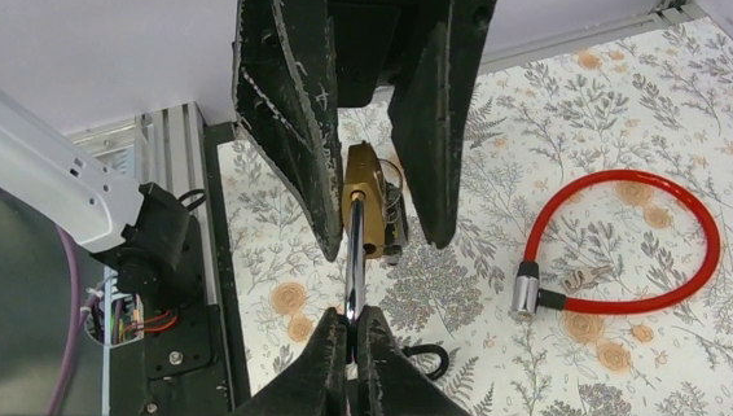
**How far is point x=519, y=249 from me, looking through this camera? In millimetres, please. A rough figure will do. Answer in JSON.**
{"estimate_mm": 610}

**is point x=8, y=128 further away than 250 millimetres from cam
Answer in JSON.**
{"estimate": true}

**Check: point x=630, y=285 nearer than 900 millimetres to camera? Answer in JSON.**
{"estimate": true}

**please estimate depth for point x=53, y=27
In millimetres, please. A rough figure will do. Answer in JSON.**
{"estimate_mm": 683}

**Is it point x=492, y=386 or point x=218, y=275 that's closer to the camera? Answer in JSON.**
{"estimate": "point x=492, y=386"}

